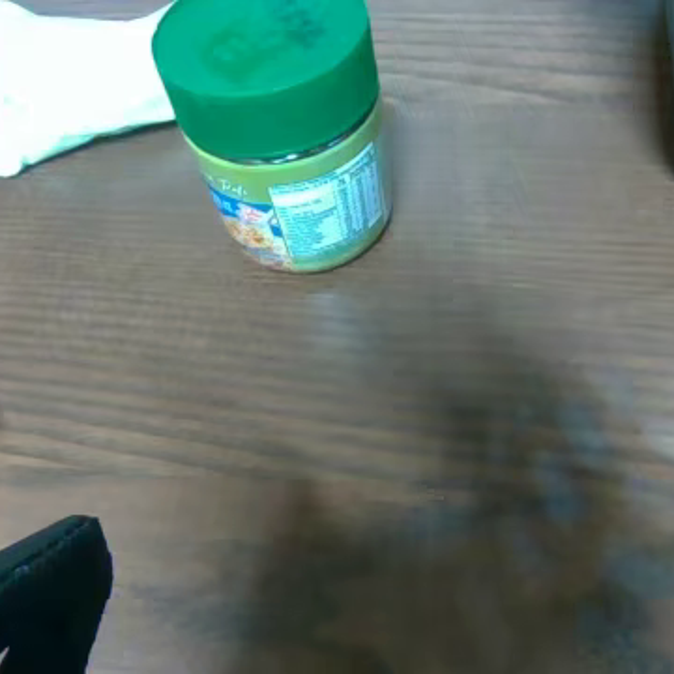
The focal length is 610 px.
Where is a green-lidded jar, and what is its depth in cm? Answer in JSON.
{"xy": [266, 62], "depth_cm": 17.5}
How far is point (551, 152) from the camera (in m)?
0.261
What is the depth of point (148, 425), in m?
0.207
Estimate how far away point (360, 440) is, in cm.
20.0
